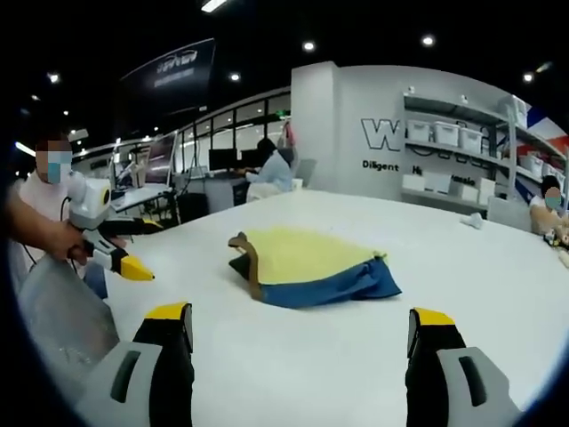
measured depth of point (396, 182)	231cm
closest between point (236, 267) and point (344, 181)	Point (236, 267)
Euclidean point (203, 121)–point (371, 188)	524cm
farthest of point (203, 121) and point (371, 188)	Point (203, 121)
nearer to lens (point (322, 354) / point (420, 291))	Point (322, 354)
